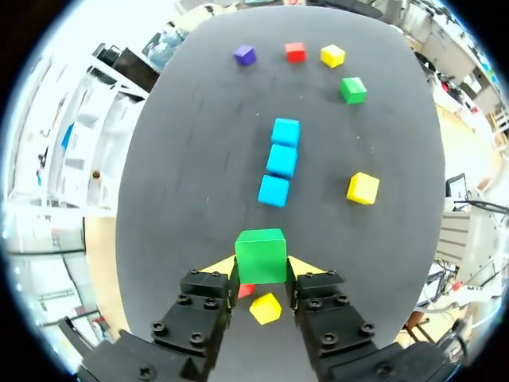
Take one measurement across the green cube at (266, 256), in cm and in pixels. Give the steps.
Physical size ≈ 3.2 cm
Edges: (235, 258), (286, 255)
Size in pixels = sqrt((286 - 235)^2 + (258 - 255)^2) = 51 px
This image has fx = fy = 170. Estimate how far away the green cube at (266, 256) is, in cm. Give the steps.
Distance from the camera = focal length * physical size / size in pixels = 170 * 3.2 / 51 = 10.7 cm
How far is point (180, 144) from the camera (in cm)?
26.7
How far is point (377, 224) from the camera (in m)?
0.187
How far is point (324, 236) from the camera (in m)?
0.203
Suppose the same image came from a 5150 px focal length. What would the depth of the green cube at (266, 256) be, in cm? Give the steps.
Distance from the camera = focal length * physical size / size in pixels = 5150 * 3.2 / 51 = 323.1 cm
